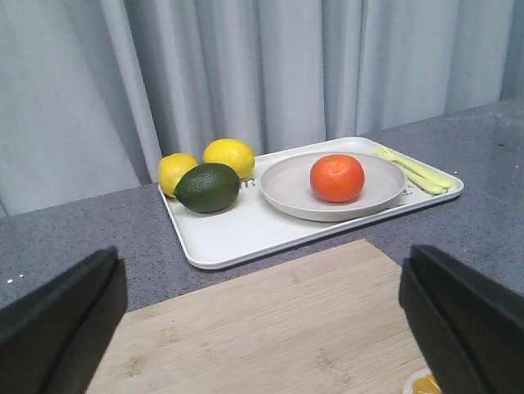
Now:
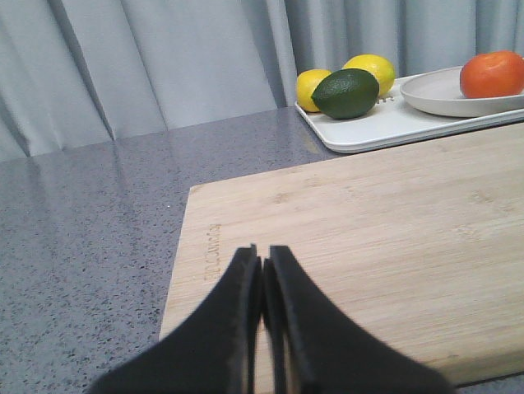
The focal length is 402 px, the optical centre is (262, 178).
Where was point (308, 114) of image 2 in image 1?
[172, 202]
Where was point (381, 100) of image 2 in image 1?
[243, 184]
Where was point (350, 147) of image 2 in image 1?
[211, 266]
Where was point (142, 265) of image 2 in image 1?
out of view
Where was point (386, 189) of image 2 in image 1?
[242, 348]
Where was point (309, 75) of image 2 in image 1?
[172, 161]
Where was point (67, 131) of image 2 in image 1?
out of view
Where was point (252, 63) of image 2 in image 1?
[109, 142]
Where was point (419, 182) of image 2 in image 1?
[272, 335]
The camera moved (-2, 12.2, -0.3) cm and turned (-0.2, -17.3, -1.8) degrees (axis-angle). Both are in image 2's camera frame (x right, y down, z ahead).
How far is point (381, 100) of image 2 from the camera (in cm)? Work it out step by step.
Same point in image 1: (243, 184)
Lens distortion: small
Without the rotation = (243, 184) rotated by (0.2, 17.3, 1.8) degrees = (366, 184)
Shift in y = 184 - 100 = 84 px
Pixels from centre = 184 - 178 = 6 px
Depth = (focal length · move down - pixels from centre · move ahead) / shift = (402 · 12.2 - 6 · (-0.3)) / 84 = (4904.4 - (-1.8)) / 84 = 4906.2 / 84 = 58.4 cm
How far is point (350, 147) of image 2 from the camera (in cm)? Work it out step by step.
Same point in image 1: (211, 266)
Lens distortion: small
Without the rotation = (211, 266) rotated by (0.2, 17.3, 1.8) degrees = (331, 265)
Shift in y = 265 - 147 = 118 px
Pixels from centre = 265 - 178 = 87 px
Depth = (focal length · move down - pixels from centre · move ahead) / shift = (402 · 12.2 - 87 · (-0.3)) / 118 = (4904.4 - (-26.1)) / 118 = 4930.5 / 118 = 41.8 cm
